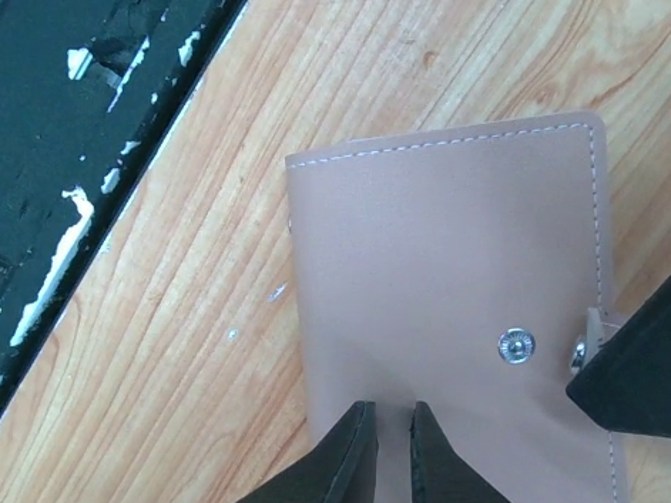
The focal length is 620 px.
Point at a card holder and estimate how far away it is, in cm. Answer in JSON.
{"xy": [452, 221], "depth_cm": 15.3}
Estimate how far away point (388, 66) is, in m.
0.15
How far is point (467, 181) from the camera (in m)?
0.15
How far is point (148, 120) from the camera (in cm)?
15.2
